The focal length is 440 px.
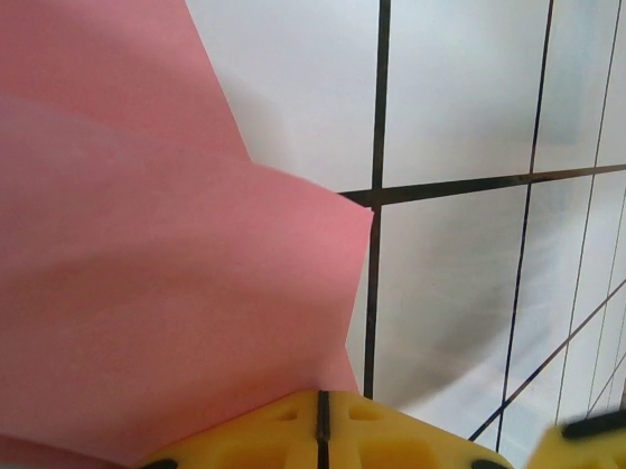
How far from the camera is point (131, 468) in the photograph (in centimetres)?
6.6

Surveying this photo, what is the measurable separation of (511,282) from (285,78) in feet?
0.444

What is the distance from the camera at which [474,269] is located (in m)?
0.147

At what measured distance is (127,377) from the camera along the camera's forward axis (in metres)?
0.063

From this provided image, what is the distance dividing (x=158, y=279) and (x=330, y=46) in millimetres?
53

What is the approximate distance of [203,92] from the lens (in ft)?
0.218

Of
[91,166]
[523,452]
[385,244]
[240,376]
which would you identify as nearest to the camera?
[91,166]

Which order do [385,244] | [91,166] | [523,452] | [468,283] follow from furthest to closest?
[523,452]
[468,283]
[385,244]
[91,166]

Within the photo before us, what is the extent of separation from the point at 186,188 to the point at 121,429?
0.120ft

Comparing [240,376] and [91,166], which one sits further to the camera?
[240,376]

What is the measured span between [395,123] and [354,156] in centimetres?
1.6

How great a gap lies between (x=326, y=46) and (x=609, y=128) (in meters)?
0.238

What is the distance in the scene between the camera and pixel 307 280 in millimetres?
87

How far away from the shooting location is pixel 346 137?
9.2 cm

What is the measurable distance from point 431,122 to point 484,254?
5.9cm

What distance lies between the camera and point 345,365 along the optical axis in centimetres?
9.9

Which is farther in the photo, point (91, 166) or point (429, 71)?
point (429, 71)

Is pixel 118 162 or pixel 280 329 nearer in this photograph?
pixel 118 162

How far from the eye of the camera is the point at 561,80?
18.1 cm

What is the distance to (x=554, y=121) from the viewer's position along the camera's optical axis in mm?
182

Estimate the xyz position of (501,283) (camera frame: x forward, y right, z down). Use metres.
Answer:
(0.167, 0.072, 0.019)

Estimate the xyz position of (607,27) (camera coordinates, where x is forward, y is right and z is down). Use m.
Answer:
(0.215, 0.143, -0.101)

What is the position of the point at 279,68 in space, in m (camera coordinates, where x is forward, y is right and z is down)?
(0.077, -0.006, -0.028)
